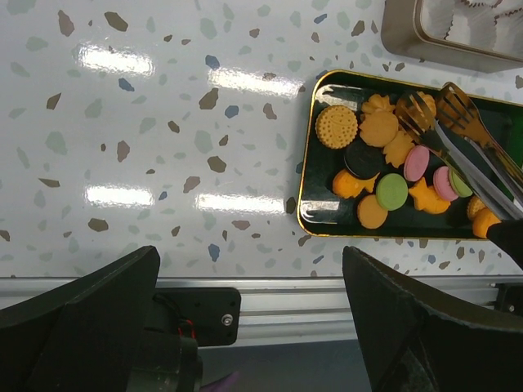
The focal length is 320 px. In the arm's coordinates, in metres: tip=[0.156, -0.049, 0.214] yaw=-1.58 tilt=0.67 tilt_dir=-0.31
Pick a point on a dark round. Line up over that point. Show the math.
Dark round: pixel (364, 159)
Spot straight below the gripper: (211, 183)
Error right in the image ≈ 0.165 m
Error up in the image ≈ 0.027 m
Image right, in the arm's axes = (cos(yaw), sin(yaw)) = (cos(-1.58), sin(-1.58)) = (-0.009, -1.000)
Image up, in the arm's axes = (-sin(yaw), cos(yaw)) = (1.000, -0.009)
Move = error right × image right + error up × image up = 0.165 × (-0.009, -1.000) + 0.027 × (1.000, -0.009) = (0.026, -0.165) m
Goal = tip + move = (0.156, -0.049) + (0.026, -0.165) = (0.182, -0.214) m
Length of the move = √(0.026² + (-0.165)²) = 0.167 m
Lined up already (within 0.02 m)? 0.167 ≥ 0.02, so no
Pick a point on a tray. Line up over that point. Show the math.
Tray: pixel (325, 216)
Spot straight below the gripper: (211, 183)
Error right in the image ≈ 0.134 m
Error up in the image ≈ -0.043 m
Image right, in the arm's axes = (cos(yaw), sin(yaw)) = (cos(-1.58), sin(-1.58)) = (-0.009, -1.000)
Image up, in the arm's axes = (-sin(yaw), cos(yaw)) = (1.000, -0.009)
Move = error right × image right + error up × image up = 0.134 × (-0.009, -1.000) + (-0.043) × (1.000, -0.009) = (-0.044, -0.134) m
Goal = tip + move = (0.156, -0.049) + (-0.044, -0.134) = (0.112, -0.183) m
Length of the move = √((-0.044)² + (-0.134)²) = 0.141 m
Lined up already (within 0.02 m)? 0.141 ≥ 0.02, so no
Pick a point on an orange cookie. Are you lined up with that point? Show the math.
Orange cookie: pixel (373, 214)
Spot straight below the gripper: (211, 183)
Error right in the image ≈ 0.192 m
Error up in the image ≈ -0.041 m
Image right, in the arm's axes = (cos(yaw), sin(yaw)) = (cos(-1.58), sin(-1.58)) = (-0.009, -1.000)
Image up, in the arm's axes = (-sin(yaw), cos(yaw)) = (1.000, -0.009)
Move = error right × image right + error up × image up = 0.192 × (-0.009, -1.000) + (-0.041) × (1.000, -0.009) = (-0.043, -0.192) m
Goal = tip + move = (0.156, -0.049) + (-0.043, -0.192) = (0.113, -0.241) m
Length of the move = √((-0.043)² + (-0.192)²) = 0.197 m
Lined up (within 0.02 m)? 0.197 ≥ 0.02, so no
